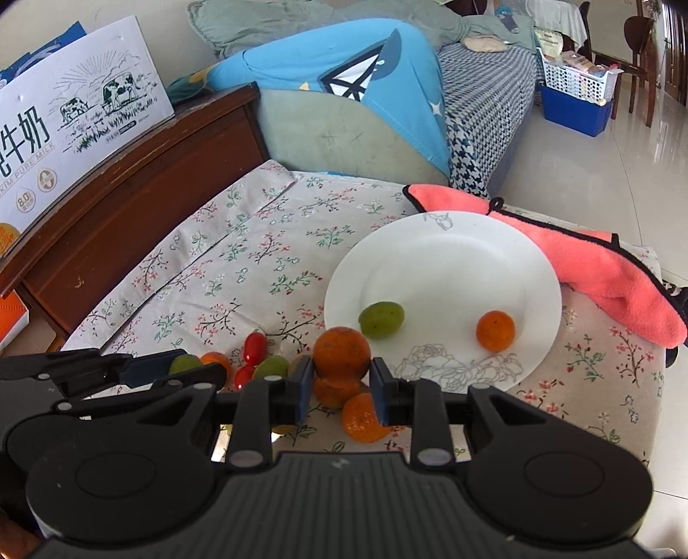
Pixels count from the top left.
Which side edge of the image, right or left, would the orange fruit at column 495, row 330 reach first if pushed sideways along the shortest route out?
right
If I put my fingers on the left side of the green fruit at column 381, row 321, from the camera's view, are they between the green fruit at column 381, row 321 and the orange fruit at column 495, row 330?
no
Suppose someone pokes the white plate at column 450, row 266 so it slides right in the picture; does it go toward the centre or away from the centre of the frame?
away from the centre
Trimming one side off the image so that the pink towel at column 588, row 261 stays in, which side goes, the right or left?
left
